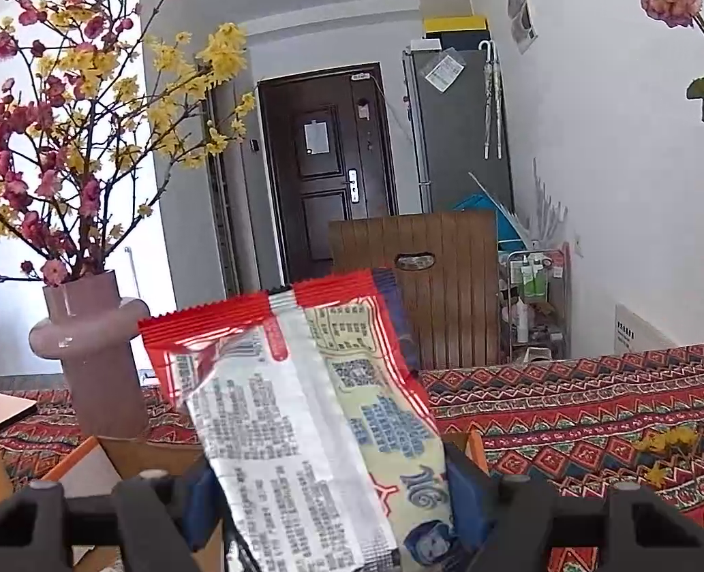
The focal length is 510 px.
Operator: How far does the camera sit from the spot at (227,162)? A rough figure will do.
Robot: 386 cm
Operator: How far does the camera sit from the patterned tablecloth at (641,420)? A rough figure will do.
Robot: 44 cm
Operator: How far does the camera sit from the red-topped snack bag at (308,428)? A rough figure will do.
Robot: 12 cm
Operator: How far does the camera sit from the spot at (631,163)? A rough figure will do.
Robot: 123 cm
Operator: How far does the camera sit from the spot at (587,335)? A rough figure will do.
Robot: 173 cm
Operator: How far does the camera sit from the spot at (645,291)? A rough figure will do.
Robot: 122 cm
